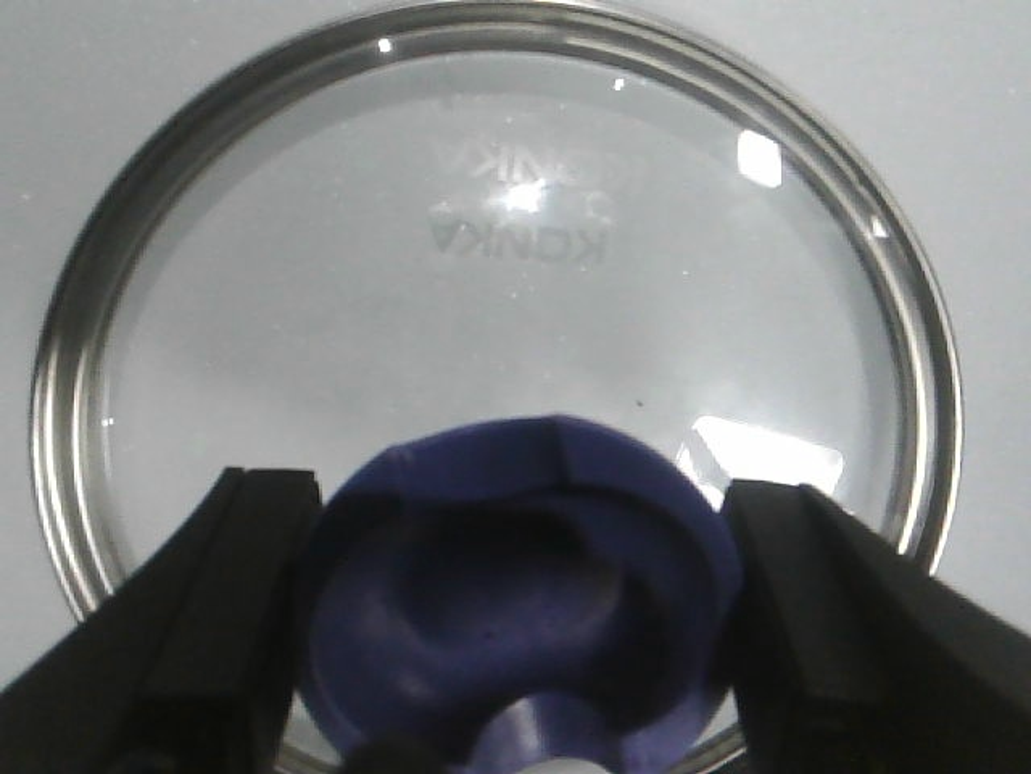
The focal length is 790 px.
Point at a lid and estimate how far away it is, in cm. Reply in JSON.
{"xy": [435, 218], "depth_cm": 15.2}
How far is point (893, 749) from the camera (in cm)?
8.2
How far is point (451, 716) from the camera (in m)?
0.103
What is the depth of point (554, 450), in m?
0.093
